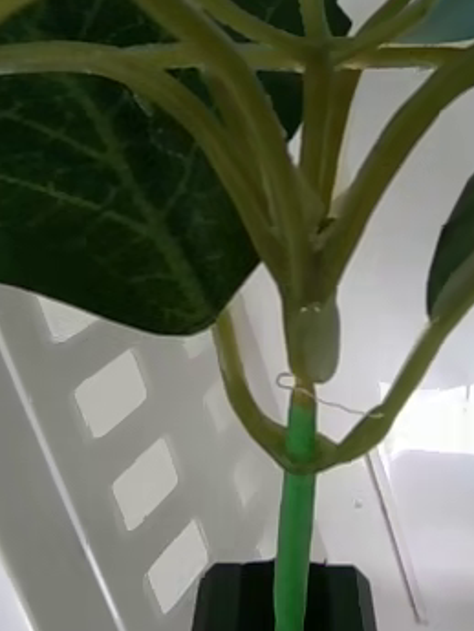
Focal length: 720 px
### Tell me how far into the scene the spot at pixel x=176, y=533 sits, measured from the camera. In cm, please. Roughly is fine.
Approximately 19cm

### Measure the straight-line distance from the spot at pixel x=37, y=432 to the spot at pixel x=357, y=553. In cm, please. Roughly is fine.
Approximately 13cm

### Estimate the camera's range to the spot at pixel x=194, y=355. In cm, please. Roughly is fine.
Approximately 20cm

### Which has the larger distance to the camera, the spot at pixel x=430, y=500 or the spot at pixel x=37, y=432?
The spot at pixel x=430, y=500

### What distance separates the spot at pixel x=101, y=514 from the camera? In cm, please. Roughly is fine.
Approximately 17cm

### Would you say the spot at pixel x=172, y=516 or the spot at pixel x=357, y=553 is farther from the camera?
The spot at pixel x=357, y=553

